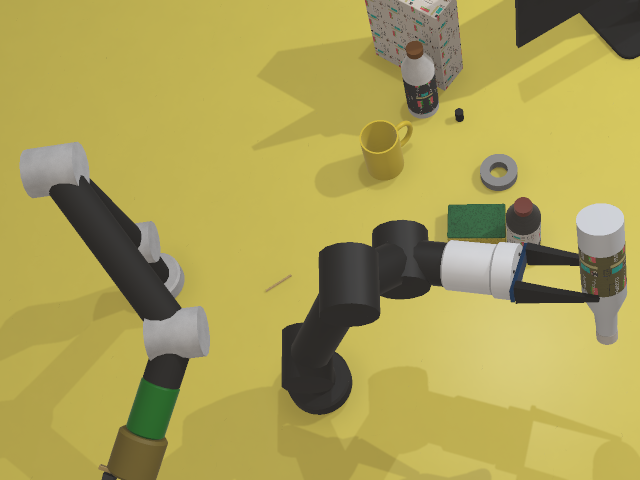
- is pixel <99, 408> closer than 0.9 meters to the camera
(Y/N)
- N
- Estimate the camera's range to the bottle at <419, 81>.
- Looks like 1.95 meters.
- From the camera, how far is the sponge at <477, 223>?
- The sponge at <477, 223> sits about 1.91 meters away.
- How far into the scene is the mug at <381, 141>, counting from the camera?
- The camera is 2.01 meters from the mug at <381, 141>.
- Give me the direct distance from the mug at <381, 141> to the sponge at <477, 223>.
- My estimate is 0.24 meters.
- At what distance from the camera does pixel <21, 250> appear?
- Approximately 2.08 meters.
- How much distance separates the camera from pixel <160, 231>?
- It's roughly 2.04 meters from the lens.
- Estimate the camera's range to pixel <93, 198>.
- Roughly 1.52 meters from the viewpoint.
